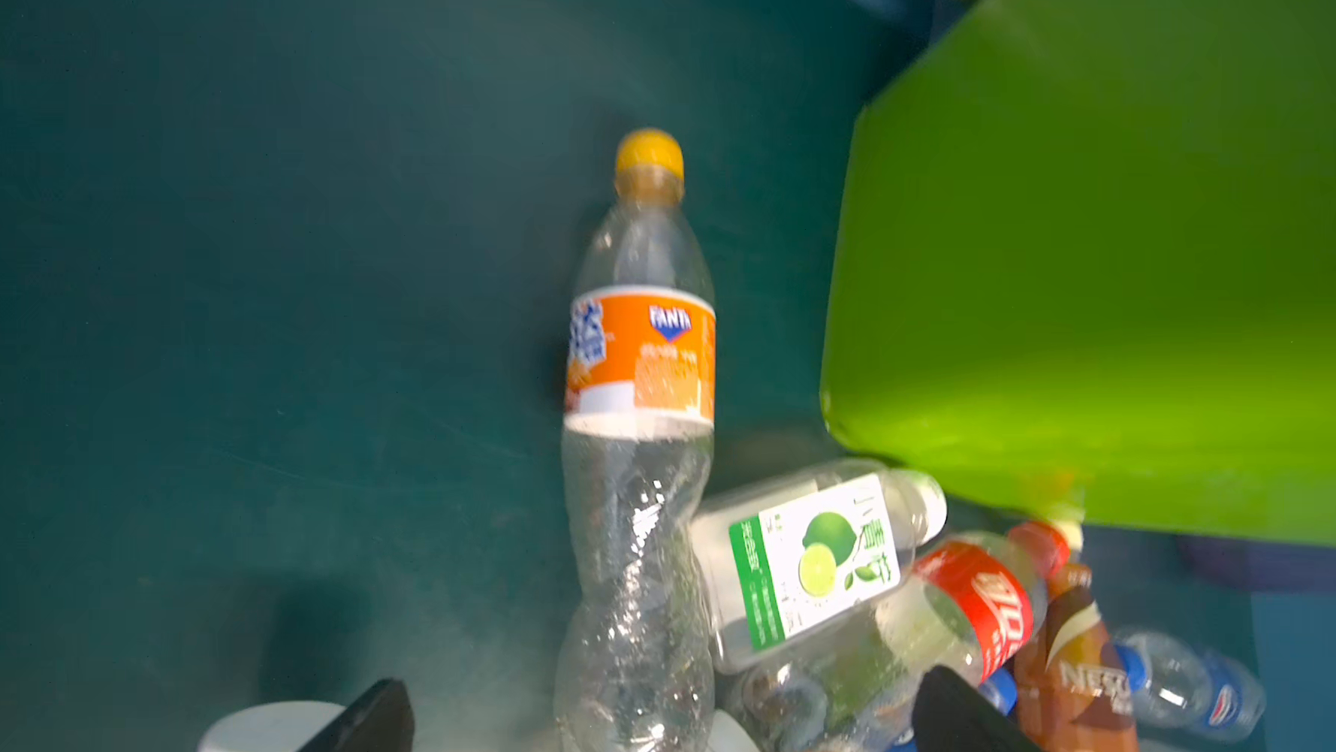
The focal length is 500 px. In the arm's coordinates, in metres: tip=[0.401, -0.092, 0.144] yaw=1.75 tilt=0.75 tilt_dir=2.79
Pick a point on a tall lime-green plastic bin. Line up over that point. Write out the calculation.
Tall lime-green plastic bin: pixel (1108, 323)
Spot straight below the gripper: (514, 584)
Gap right in the image: about 0.167 m
Gap up in the image: about 0.088 m
Image right, in the arm's axes = (cos(yaw), sin(yaw)) = (cos(1.75), sin(1.75)) = (-0.178, 0.984)
Image up, in the arm's axes = (-sin(yaw), cos(yaw)) = (-0.984, -0.178)
Move = gap right * image right + gap up * image up = 0.167 * (-0.178, 0.984) + 0.088 * (-0.984, -0.178) = (-0.116, 0.149) m
Goal = tip + move = (0.401, -0.092) + (-0.116, 0.149) = (0.285, 0.057) m
Length of the move = sqrt((-0.116)^2 + 0.149^2) = 0.189 m
Lined up before the move (within 0.02 m)? 0.189 >= 0.02, so no
